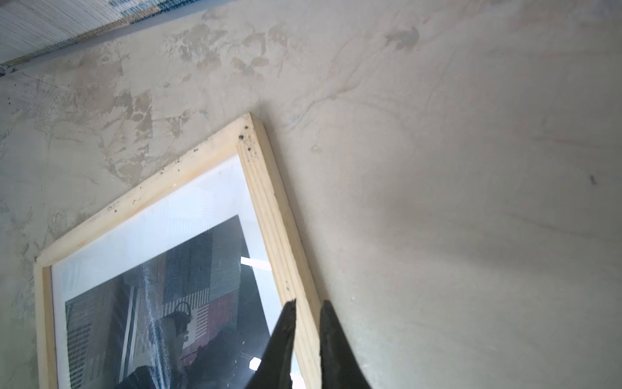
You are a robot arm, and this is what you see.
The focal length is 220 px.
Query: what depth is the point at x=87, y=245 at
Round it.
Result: approximately 0.26m
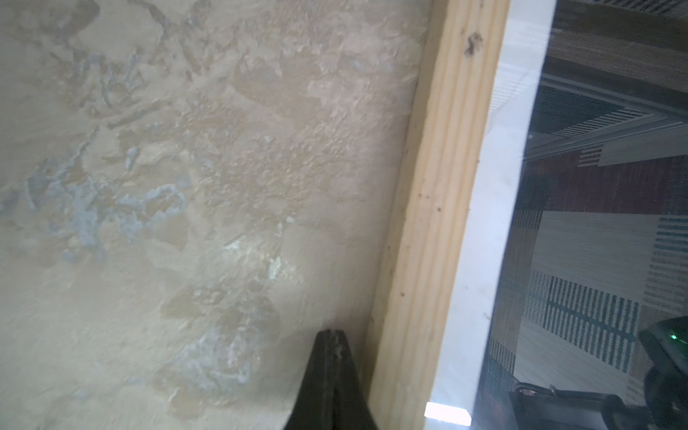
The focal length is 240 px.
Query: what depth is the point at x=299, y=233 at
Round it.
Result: approximately 0.09m
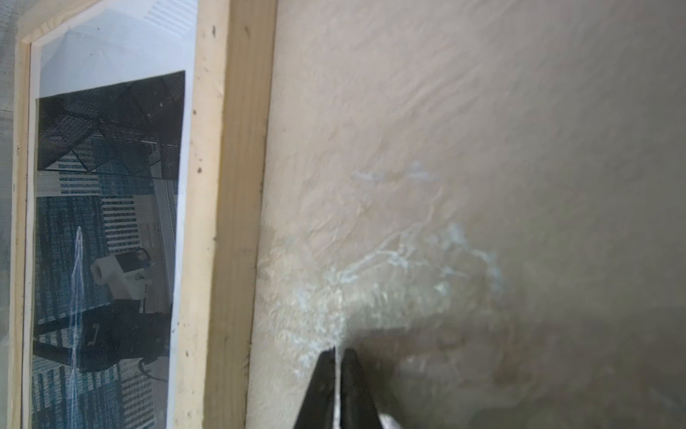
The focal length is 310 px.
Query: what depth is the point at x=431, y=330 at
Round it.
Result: approximately 0.09m
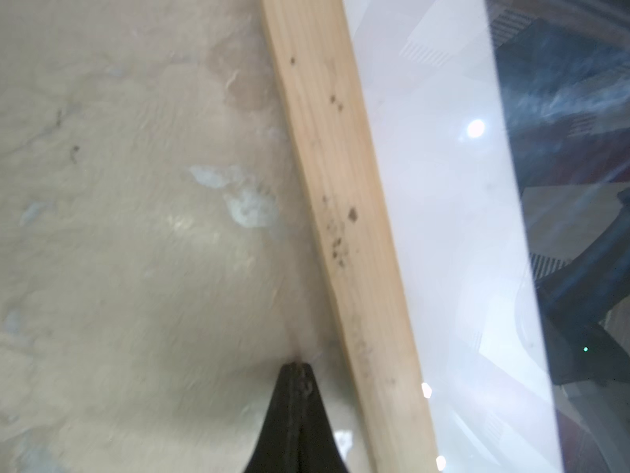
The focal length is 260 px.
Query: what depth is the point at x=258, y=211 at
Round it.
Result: approximately 0.09m
